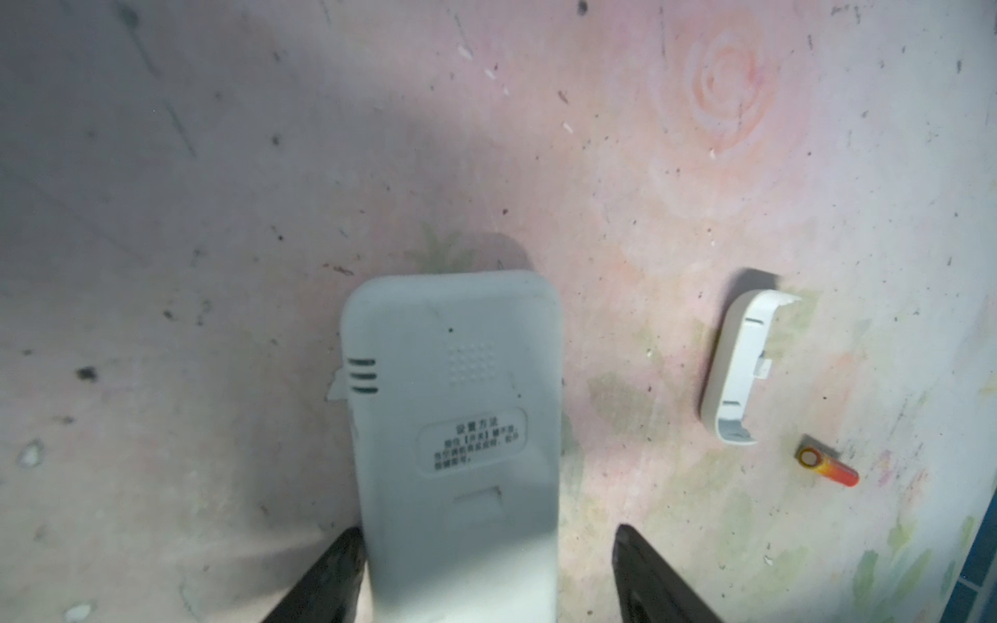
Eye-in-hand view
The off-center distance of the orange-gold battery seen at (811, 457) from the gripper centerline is 16 centimetres to the right.
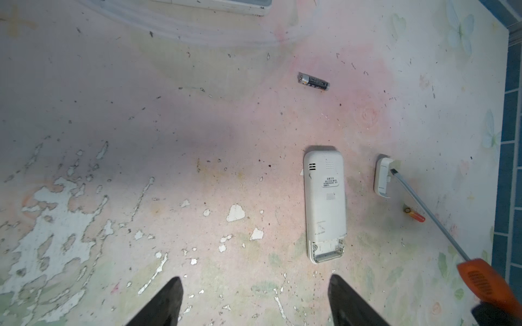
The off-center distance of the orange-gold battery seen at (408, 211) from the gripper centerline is 26 centimetres to the right.
